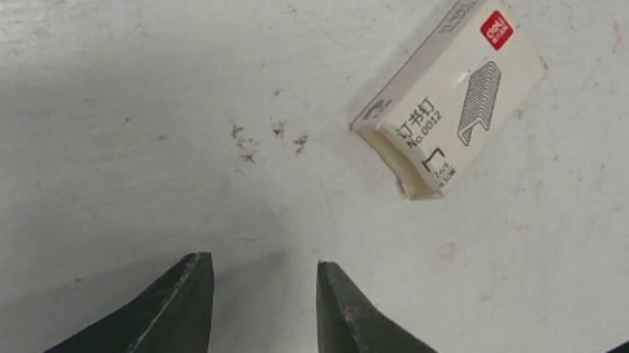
depth from camera for the small white staple box @ [475, 68]

16.4 centimeters.

What is the lateral distance, with direction, from the gripper tips to the small white staple box @ [475, 68]?

5.7 centimeters right.

